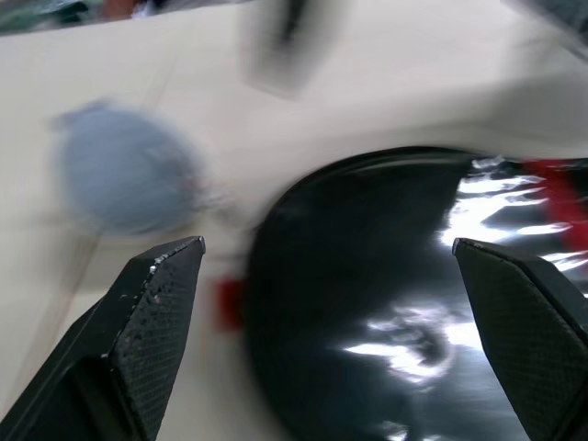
Prompt: Is it the spot at pixel x=529, y=288 or the spot at pixel x=357, y=179 that's closer to the camera?
A: the spot at pixel x=529, y=288
B: the spot at pixel x=357, y=179
Response: A

Prompt: What distance separates the spot at pixel x=536, y=421 from the camera?
A: 0.031 m
B: 0.007 m
C: 0.066 m
D: 0.014 m
Response: C

Prompt: What is the direct line distance between the spot at pixel x=457, y=250 and the spot at pixel x=531, y=273?
A: 0.030 m
B: 0.016 m
C: 0.005 m
D: 0.009 m
Response: A

Prompt: How distant is the spot at pixel x=266, y=399 from the spot at pixel x=536, y=421?
A: 0.045 m
B: 0.091 m
Response: B

Prompt: From this vantage point, how far off is the spot at pixel x=156, y=308?
A: 0.132 m
B: 0.070 m
Response: B

